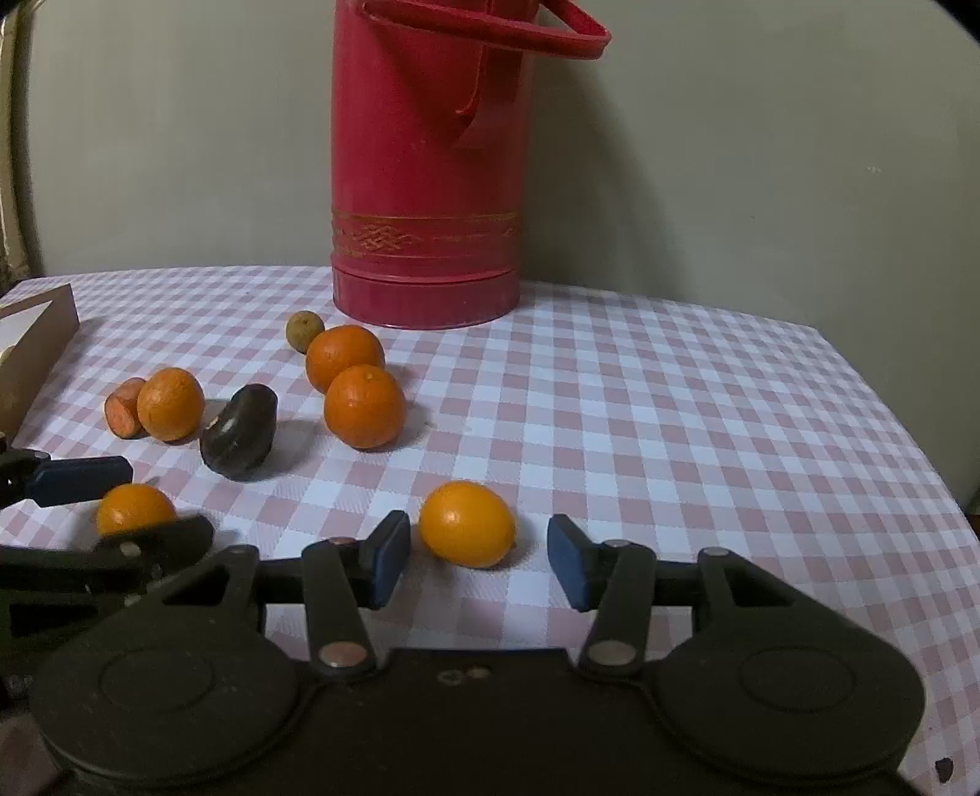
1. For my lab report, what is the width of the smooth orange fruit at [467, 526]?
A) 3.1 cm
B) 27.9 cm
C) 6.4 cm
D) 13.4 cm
A)
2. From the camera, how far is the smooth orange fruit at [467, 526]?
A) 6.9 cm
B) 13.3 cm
B)
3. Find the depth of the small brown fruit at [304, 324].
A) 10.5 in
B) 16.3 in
A)
